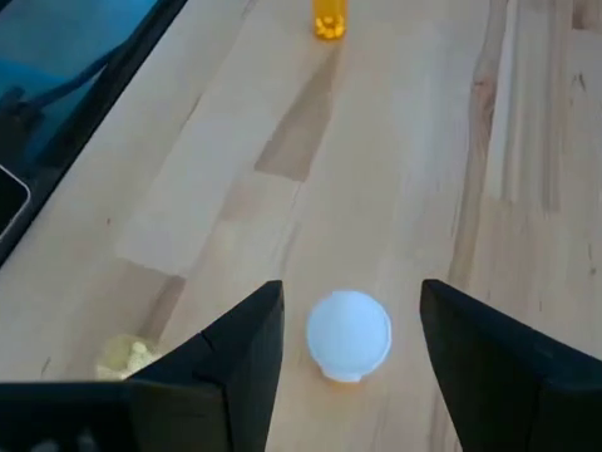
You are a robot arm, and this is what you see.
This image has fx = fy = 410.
How far do you have to raise or lower the gripper, in its own frame, to point straight at the yellow bottle (millimetres)? Use a full sentence.
Relative to where the jaws point in the wrist view, the yellow bottle is 85 mm up.
What distance is the yellow bottle from the camera at (millimetres)? Use a full sentence.
The depth of the yellow bottle is 269 mm.
To get my fingers lined up with the yellow bottle, which way and how far do I move sideways (millimetres)? Use a full sentence.
The left-right offset of the yellow bottle with respect to the end effector is 4 mm to the left.
